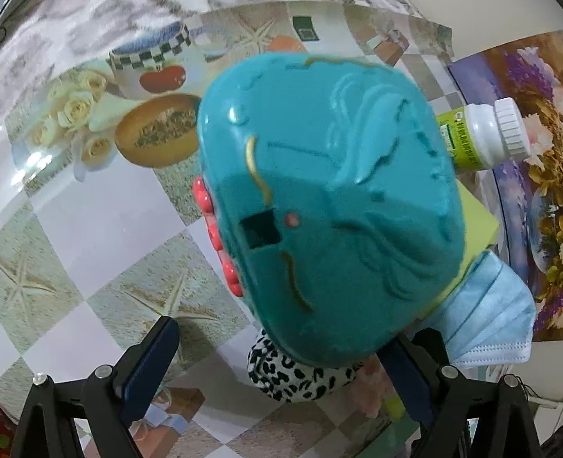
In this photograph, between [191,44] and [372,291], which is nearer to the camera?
[372,291]

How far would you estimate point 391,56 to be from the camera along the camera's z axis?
0.643 ft

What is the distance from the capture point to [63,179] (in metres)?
0.09

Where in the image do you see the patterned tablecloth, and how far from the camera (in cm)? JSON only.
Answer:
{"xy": [70, 235], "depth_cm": 9.0}

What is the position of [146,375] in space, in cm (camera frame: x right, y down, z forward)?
(-4.8, 5.2, 6.9)

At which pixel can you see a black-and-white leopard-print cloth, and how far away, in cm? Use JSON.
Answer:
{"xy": [296, 373], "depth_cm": 9.3}

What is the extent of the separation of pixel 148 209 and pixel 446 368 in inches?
5.60

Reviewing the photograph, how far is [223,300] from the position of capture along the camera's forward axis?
123mm

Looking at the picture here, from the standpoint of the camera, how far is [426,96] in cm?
21.5

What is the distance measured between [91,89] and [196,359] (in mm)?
158

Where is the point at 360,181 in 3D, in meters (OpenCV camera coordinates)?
(0.016, -0.010, 0.049)

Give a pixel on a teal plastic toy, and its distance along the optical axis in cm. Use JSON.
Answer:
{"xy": [328, 210], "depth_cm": 4.7}

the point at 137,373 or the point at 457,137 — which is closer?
the point at 137,373

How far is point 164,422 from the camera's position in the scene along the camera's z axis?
0.333 ft

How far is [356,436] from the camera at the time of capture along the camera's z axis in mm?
158

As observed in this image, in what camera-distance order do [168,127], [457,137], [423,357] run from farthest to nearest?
[457,137] → [168,127] → [423,357]

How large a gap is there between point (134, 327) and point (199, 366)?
0.04 metres

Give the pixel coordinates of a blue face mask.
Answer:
(492, 317)

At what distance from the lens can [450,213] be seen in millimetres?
65

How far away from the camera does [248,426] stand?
0.12 metres

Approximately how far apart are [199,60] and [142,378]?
16.1 cm
